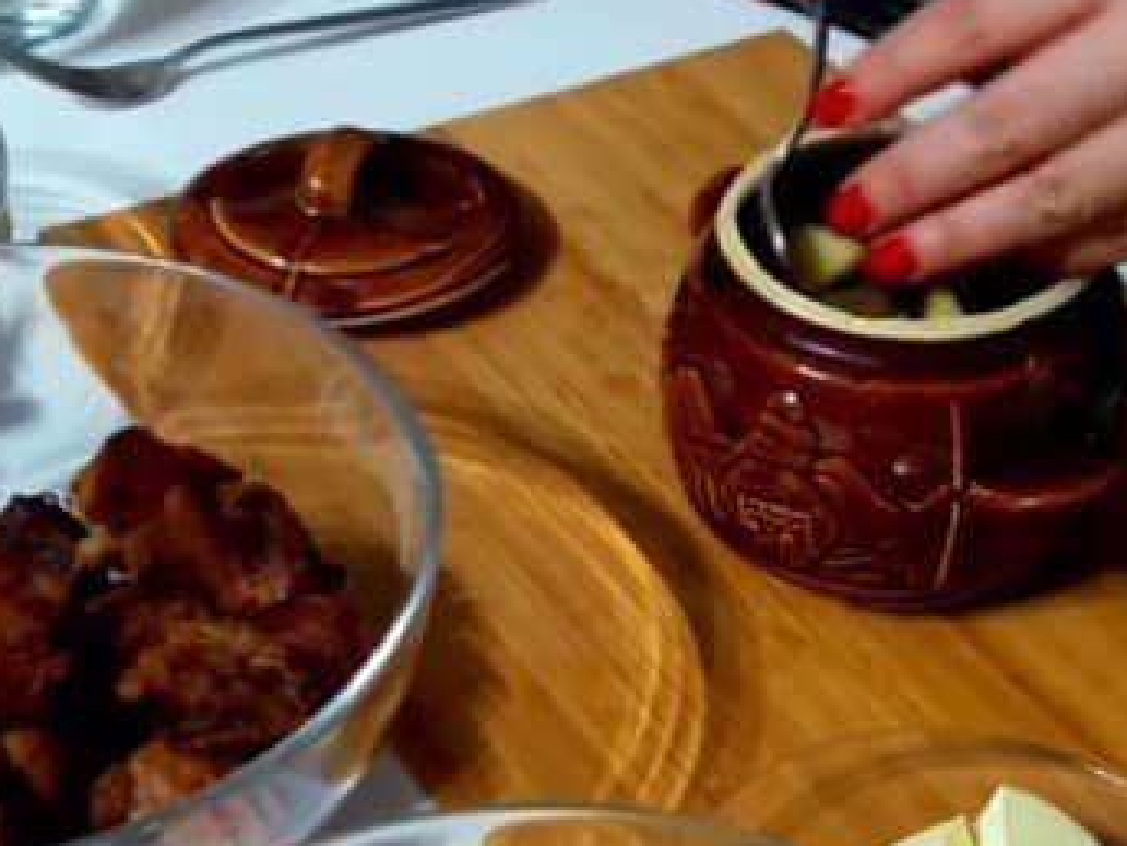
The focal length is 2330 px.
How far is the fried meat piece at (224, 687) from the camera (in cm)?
68.0
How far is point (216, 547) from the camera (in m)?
0.724
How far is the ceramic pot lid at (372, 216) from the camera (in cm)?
96.0
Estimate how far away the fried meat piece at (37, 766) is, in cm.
64.8
